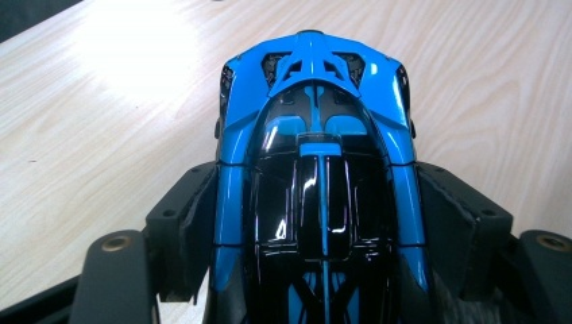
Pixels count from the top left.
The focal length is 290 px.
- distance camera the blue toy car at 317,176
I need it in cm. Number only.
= 8
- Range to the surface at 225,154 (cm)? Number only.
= 8
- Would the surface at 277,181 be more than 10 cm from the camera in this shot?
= no
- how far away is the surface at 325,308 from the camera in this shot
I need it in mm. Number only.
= 72
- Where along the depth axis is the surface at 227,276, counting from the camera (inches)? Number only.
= 3
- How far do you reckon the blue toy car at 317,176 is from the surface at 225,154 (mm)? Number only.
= 27
